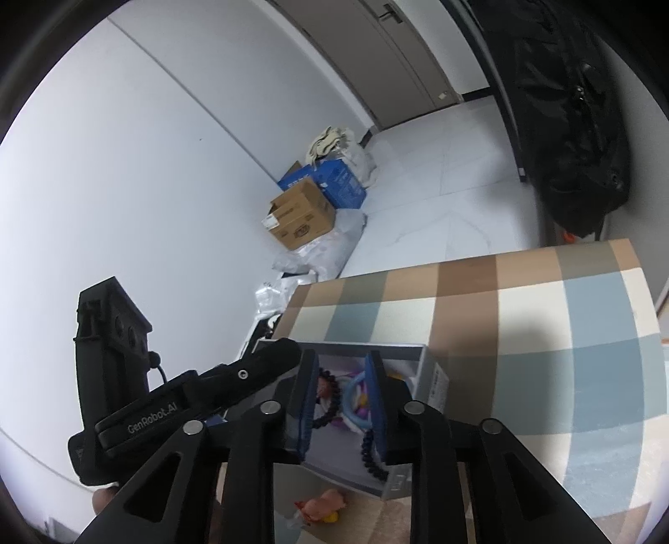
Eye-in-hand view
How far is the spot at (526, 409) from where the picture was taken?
Approx. 12.9 centimeters.
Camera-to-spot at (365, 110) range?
Approx. 196.1 centimeters.
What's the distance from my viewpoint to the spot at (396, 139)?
Approx. 175.8 centimeters.
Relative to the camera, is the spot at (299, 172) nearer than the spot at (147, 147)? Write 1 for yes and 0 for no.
0
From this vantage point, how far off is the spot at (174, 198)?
Approx. 84.9 centimeters.
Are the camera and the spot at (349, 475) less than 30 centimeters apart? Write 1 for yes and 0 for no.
1
